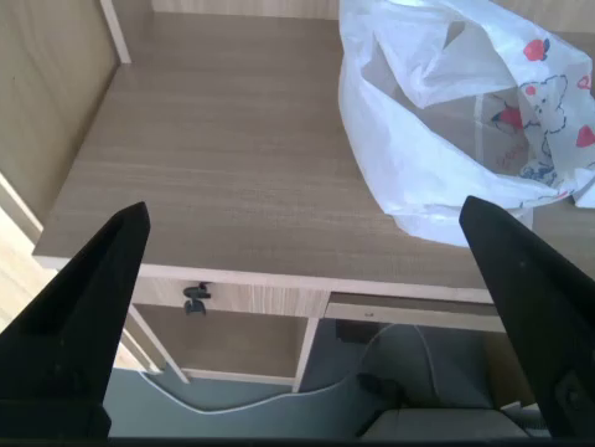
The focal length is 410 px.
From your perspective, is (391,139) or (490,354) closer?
(391,139)

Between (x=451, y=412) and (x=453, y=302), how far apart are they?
2.116 feet

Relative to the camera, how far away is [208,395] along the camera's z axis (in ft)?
3.23

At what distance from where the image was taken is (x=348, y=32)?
1.308ft

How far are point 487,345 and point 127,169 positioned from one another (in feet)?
3.25

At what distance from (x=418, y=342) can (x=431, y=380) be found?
0.10 m

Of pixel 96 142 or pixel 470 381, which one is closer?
pixel 96 142

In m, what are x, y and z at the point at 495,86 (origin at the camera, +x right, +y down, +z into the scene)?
(0.233, -0.162, 0.516)

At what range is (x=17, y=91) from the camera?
39.8 cm

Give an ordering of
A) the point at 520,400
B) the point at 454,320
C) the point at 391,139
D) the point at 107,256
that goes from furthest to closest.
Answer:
the point at 520,400 > the point at 454,320 > the point at 391,139 > the point at 107,256

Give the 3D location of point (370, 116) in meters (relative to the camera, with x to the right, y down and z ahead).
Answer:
(0.064, -0.095, 0.381)

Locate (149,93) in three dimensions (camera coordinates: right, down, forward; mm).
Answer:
(-202, -175, 551)

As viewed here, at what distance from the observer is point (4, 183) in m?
0.40

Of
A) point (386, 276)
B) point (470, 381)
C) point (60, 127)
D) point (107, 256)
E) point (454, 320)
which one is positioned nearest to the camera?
point (107, 256)

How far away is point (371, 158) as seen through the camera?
1.310 ft

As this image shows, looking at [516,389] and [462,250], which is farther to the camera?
[516,389]

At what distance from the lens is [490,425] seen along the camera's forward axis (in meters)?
1.00

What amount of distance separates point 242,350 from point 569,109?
0.75 metres

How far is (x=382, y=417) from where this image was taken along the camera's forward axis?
0.99 m

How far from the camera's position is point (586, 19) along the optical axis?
68.0cm

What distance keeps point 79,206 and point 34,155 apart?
2.95 inches

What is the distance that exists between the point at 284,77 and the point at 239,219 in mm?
252

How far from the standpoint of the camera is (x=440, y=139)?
354mm
